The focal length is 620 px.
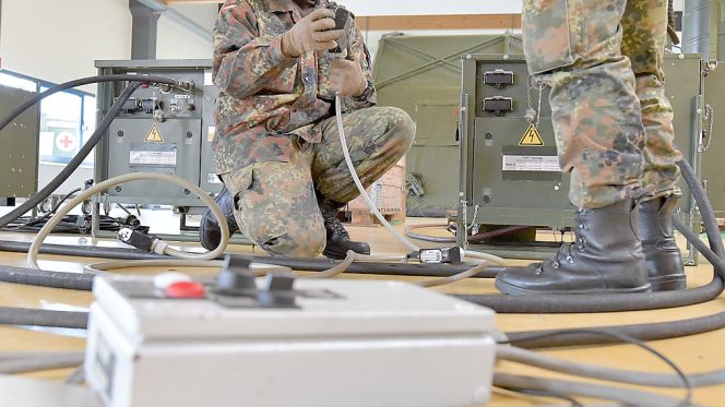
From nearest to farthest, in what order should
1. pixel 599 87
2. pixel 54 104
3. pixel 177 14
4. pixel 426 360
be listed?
pixel 426 360 → pixel 599 87 → pixel 54 104 → pixel 177 14

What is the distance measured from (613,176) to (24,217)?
296cm

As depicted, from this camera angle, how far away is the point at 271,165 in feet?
5.57

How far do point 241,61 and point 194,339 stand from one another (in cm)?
136

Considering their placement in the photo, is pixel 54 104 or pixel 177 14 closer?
pixel 54 104

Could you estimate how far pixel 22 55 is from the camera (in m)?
6.61

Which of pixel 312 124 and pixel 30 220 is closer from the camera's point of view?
pixel 312 124

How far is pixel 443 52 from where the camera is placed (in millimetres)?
5803

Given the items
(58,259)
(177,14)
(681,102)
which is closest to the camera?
(58,259)

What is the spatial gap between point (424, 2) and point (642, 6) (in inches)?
291

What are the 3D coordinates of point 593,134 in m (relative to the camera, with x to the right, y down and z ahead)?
(0.39, -0.12, 1.06)

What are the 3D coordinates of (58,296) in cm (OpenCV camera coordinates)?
(-55, 17, 111)

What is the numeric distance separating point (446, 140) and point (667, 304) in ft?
15.2

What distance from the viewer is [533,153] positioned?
6.95 ft

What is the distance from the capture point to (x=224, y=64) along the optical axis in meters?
1.69

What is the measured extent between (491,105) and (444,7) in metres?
6.46

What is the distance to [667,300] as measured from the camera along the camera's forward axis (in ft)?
3.67

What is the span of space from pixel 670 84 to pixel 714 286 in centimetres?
110

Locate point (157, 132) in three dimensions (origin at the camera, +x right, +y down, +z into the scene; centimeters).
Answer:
(-80, -28, 242)

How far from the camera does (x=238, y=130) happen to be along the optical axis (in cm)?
177

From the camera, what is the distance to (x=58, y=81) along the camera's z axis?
7.37 m

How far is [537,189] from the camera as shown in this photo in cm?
212
